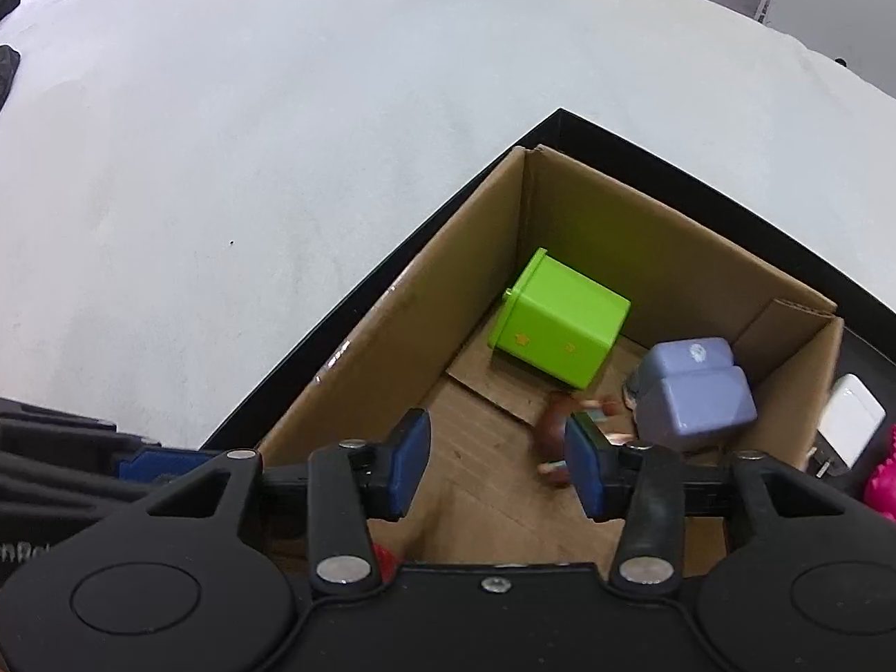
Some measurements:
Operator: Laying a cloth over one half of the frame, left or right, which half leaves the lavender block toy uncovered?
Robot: left
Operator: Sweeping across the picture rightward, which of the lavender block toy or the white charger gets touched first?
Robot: the lavender block toy
